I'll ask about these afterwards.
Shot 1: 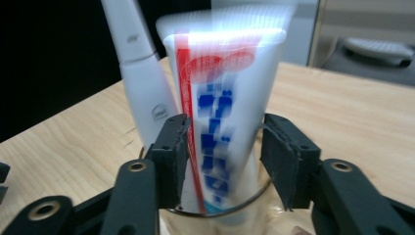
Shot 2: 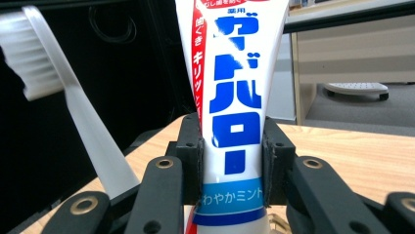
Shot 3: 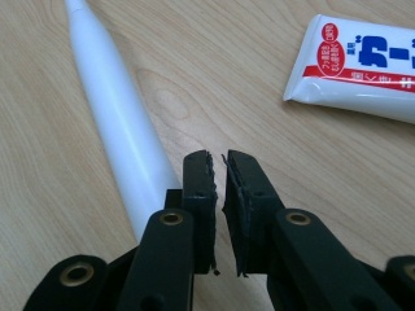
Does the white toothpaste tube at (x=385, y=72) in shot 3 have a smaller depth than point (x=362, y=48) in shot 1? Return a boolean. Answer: True
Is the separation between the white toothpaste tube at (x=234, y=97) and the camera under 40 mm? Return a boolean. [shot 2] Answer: False
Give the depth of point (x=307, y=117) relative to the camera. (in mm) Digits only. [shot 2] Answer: 1560
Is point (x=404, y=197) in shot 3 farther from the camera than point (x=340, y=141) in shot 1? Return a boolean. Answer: False
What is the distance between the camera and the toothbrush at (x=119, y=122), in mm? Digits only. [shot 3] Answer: 134
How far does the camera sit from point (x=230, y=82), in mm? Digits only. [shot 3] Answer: 159
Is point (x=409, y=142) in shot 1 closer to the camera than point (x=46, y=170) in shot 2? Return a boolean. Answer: True
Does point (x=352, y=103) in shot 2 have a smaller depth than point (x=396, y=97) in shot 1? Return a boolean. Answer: False
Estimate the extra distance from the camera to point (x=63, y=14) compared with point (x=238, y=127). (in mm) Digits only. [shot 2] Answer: 934
